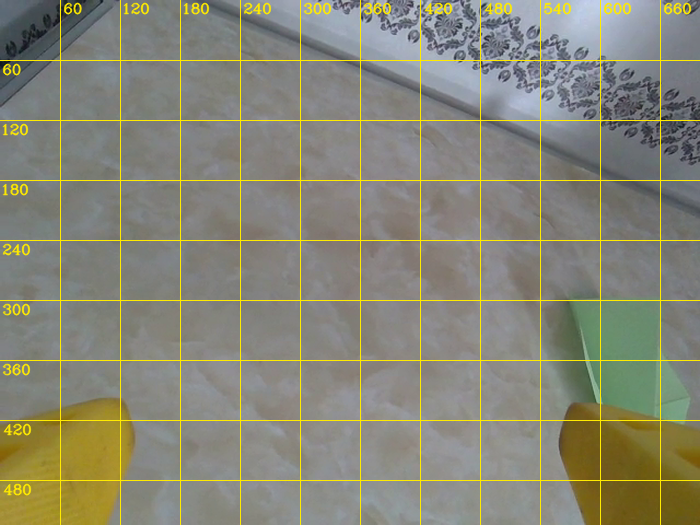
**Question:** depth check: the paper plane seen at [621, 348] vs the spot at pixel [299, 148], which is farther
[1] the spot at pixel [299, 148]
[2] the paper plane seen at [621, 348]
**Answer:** 1

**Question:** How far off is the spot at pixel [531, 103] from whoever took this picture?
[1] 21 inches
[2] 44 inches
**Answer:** 1

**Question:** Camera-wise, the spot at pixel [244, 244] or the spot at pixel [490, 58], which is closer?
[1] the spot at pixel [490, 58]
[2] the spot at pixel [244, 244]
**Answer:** 2

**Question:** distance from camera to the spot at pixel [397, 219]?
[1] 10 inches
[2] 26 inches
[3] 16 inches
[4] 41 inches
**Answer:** 3

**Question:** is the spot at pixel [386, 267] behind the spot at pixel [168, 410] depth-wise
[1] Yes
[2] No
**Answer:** 1

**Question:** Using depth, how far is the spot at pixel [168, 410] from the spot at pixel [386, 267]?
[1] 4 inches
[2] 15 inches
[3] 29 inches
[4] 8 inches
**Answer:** 4

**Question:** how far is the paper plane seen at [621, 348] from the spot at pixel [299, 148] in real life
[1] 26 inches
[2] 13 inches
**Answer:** 2

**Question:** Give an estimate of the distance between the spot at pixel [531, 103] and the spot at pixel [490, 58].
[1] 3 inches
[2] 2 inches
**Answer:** 1

